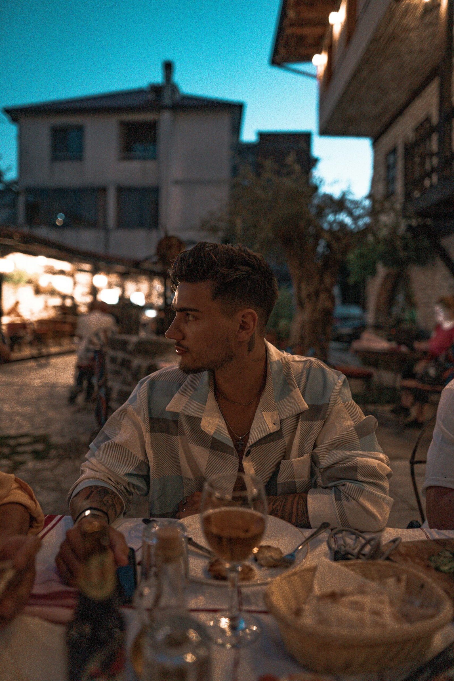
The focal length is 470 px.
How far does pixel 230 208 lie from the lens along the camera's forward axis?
995 cm

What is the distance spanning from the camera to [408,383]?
6320mm

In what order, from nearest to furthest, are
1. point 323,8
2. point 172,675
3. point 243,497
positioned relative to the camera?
point 172,675 < point 243,497 < point 323,8

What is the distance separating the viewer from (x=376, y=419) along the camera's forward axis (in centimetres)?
175

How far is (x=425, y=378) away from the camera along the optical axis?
20.1 ft

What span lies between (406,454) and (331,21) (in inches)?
433

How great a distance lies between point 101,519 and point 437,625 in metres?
0.99

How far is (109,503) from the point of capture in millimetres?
1544

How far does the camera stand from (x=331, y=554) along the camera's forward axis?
1273mm

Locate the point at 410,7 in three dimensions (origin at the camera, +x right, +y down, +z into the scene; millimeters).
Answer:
(3050, -5549, 7879)

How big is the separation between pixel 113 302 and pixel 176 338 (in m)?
14.7

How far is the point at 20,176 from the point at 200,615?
25336mm

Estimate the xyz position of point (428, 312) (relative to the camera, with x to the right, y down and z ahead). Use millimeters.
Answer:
(4770, -655, 11195)

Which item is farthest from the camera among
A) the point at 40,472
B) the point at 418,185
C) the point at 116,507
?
the point at 418,185

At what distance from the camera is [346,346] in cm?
1884

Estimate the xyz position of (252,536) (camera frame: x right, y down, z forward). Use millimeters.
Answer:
(50, 392, 945)

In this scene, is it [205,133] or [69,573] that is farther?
[205,133]

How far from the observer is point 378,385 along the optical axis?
31.4ft

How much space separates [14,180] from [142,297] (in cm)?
1058

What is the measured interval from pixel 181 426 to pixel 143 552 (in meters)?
0.84

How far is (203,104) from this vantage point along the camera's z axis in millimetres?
21562

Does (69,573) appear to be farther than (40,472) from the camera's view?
No

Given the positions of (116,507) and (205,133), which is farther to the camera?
(205,133)
